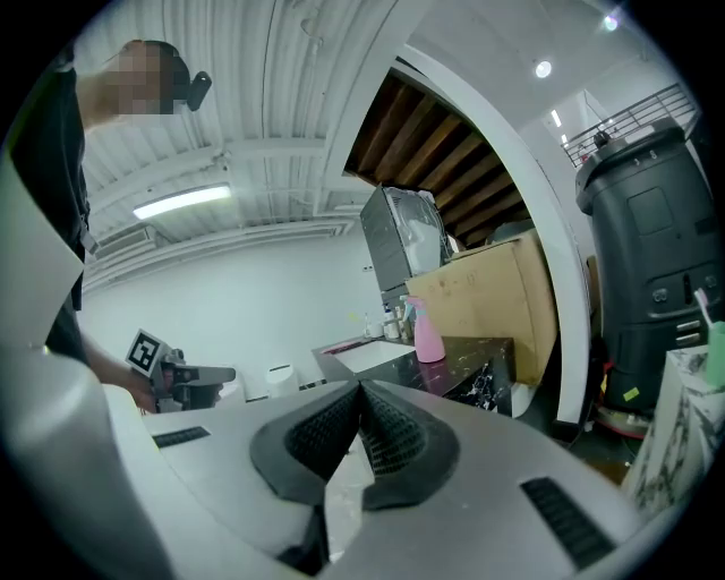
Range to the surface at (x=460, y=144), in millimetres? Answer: 1294 millimetres
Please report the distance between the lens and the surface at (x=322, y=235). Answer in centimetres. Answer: 297.0 centimetres
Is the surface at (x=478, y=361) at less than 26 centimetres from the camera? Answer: no
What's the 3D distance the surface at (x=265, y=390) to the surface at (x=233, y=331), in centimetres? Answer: 103.5 centimetres
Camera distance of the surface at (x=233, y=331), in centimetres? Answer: 225.3 centimetres
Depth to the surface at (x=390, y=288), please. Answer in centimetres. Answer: 146.2 centimetres
